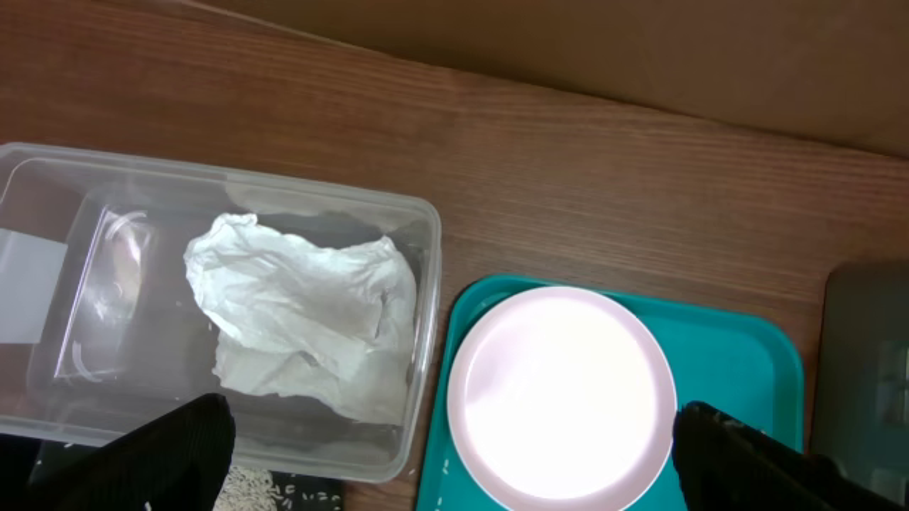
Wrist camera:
(1) At what distance from the camera does the pink plate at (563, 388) appear in inches?
Solution: 15.5 in.
(2) What's the left-right separation from the fingertips to the pink plate in inches?
Solution: 3.6 in right.
